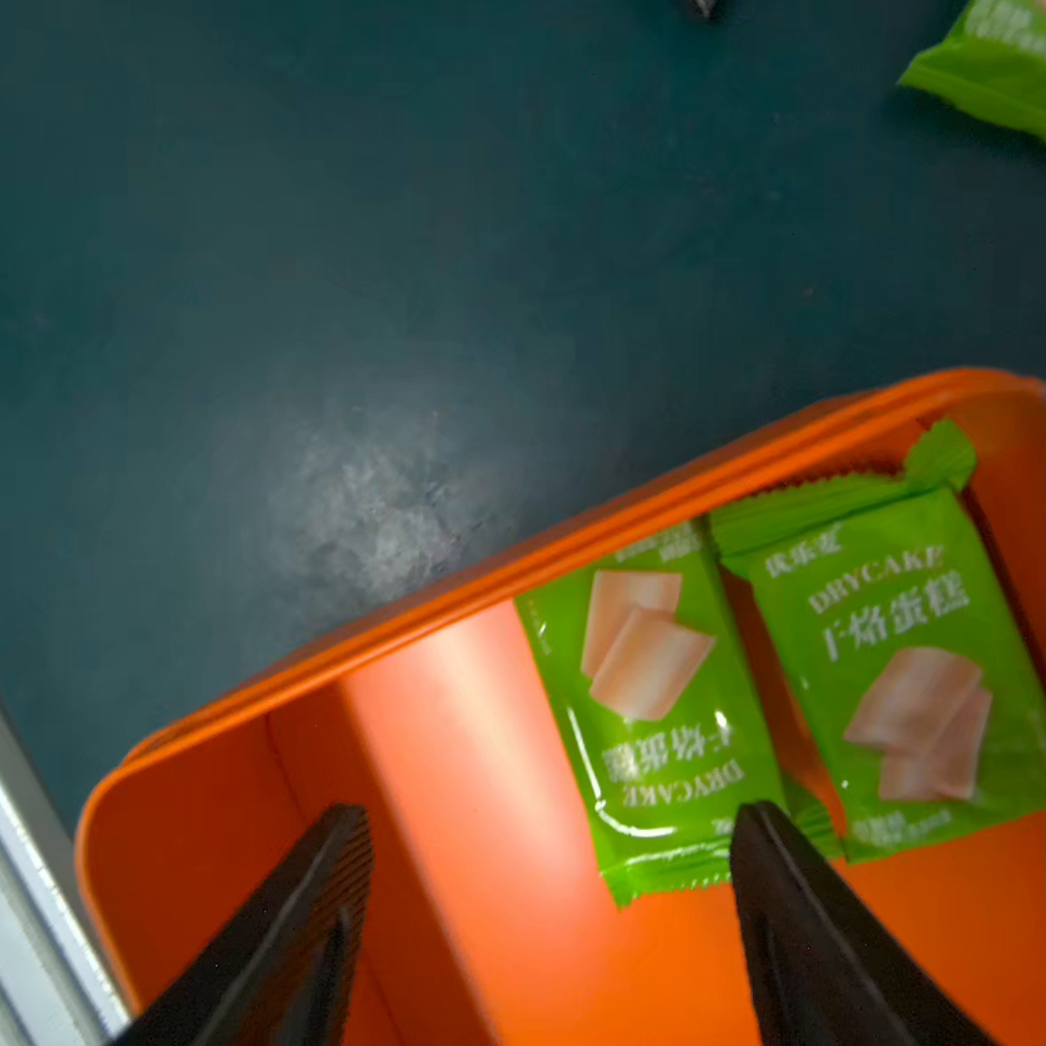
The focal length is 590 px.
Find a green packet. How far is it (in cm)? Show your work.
Location: (859, 557)
Edges: (838, 478), (967, 832)
Apparent span = √((967 - 838)² + (832 - 478)²) = 377 px
Real span ≈ 7.3 cm
Distance = focal length · real span / apparent span = 590 · 7.3 / 377 = 11.4 cm
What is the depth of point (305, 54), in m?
0.152
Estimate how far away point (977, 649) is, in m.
0.116
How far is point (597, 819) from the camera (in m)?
0.134
